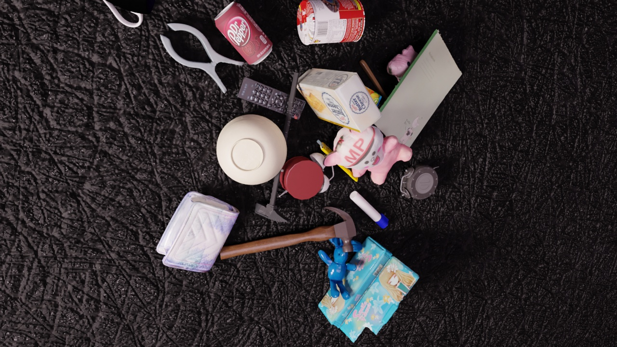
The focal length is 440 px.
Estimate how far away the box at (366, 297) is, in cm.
108.4
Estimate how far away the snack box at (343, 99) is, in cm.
90.0
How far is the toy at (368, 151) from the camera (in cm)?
100.6
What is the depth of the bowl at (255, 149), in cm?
90.8
